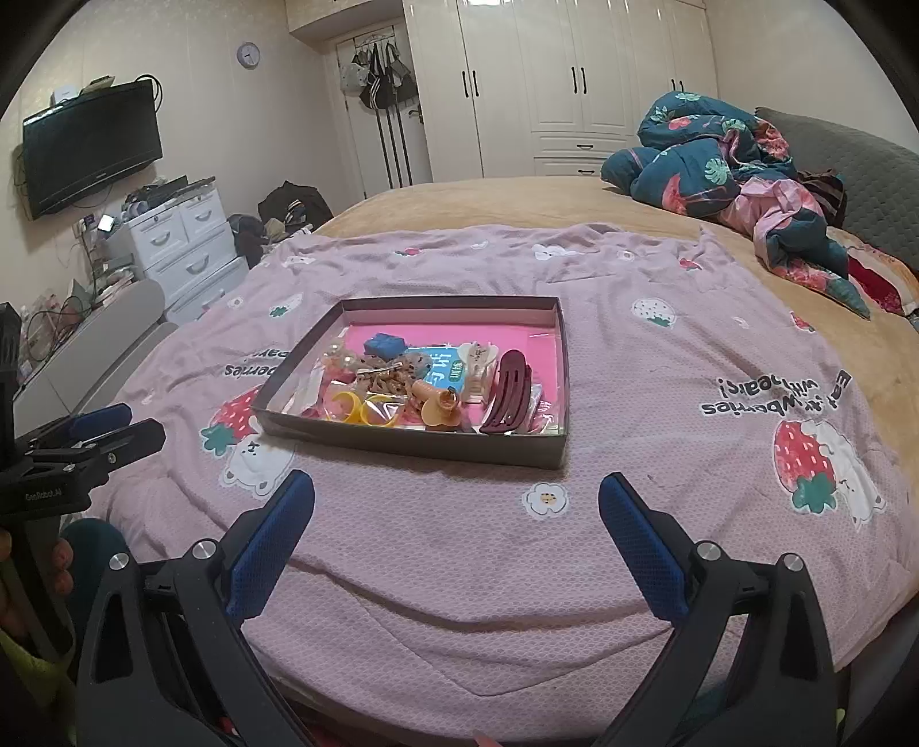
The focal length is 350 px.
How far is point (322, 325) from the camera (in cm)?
44.5
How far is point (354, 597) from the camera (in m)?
0.20
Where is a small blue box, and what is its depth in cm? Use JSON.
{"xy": [383, 345], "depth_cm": 39.2}
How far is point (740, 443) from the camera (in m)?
0.24
